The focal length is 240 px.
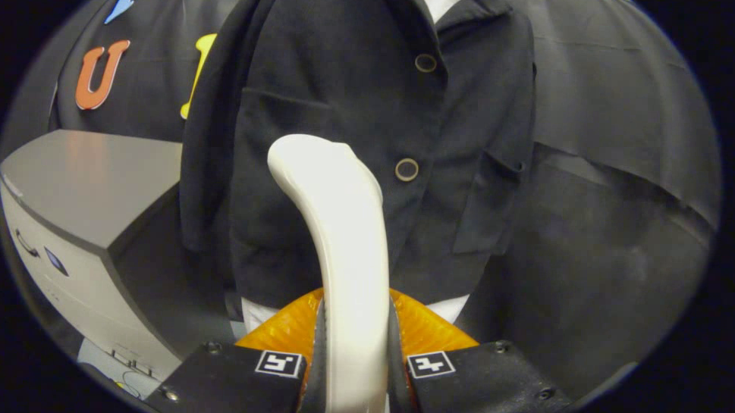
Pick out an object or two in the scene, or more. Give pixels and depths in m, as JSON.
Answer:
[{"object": "hanging black jacket", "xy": [356, 68], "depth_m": 0.178}]

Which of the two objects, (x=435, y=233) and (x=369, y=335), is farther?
(x=435, y=233)

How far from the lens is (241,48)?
0.543ft

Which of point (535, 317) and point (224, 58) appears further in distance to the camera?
point (535, 317)

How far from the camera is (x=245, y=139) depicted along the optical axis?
0.181 metres

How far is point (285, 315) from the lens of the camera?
10.5cm

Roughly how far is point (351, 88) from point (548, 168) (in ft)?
1.681

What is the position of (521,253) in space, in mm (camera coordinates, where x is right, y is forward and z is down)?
(374, 498, 137)

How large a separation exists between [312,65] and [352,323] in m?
0.214

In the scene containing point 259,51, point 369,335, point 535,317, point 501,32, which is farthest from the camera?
point 535,317

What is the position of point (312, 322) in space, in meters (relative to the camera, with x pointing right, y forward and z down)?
(-0.026, 0.102, 0.064)

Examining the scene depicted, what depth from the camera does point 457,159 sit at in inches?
9.13

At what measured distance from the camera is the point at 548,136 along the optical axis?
0.440 metres

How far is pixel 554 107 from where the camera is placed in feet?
1.350

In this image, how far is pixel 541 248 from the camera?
17.73 inches

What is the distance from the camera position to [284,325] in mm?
96

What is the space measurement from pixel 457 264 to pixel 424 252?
0.190ft

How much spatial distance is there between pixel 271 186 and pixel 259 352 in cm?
15.8
